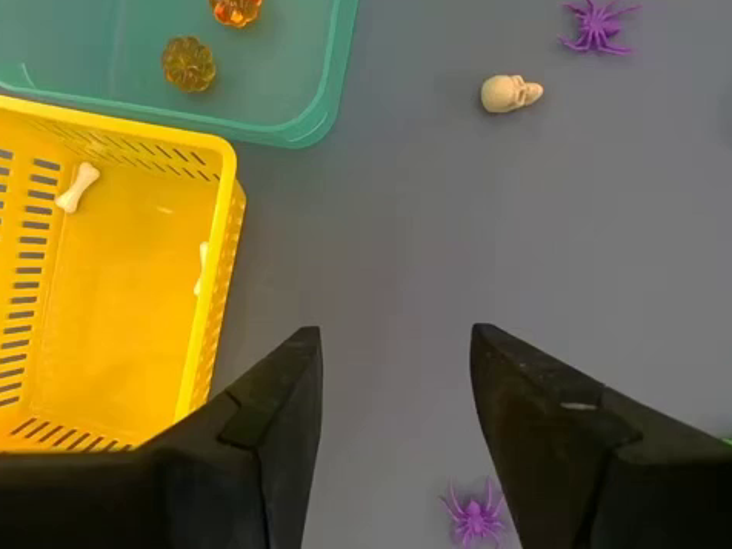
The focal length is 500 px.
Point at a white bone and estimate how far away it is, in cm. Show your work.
Position in the image: (76, 186)
Endpoints: (62, 208), (92, 166)
Apparent size = √((92 - 62)² + (208 - 166)²) = 52 px
Actual size ≈ 2.5 cm
Distance = focal length · actual size / apparent size = 500 · 2.5 / 52 = 24.0 cm
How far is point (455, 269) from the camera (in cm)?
22.1
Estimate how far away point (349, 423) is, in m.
0.228
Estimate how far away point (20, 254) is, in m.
0.226
